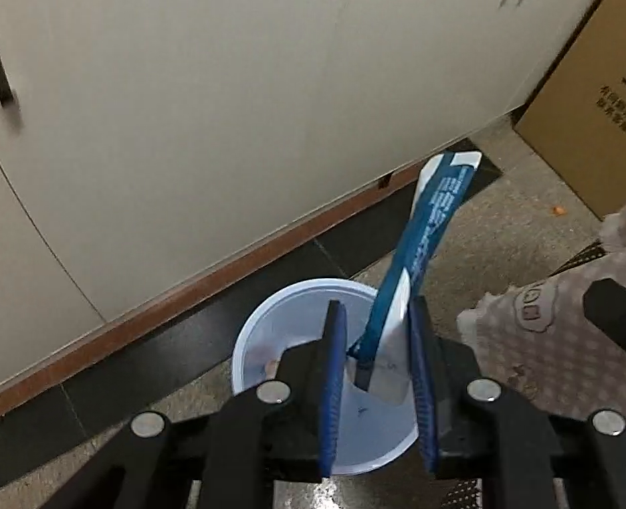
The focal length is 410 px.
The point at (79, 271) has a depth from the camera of forty-seven centimetres.
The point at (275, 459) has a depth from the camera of seven centimetres.
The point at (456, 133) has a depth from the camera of ninety-five centimetres.
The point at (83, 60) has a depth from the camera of twenty-six centimetres.
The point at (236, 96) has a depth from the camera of forty-one centimetres.
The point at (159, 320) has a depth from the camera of seventy-two centimetres.
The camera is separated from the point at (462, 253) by ninety-one centimetres.
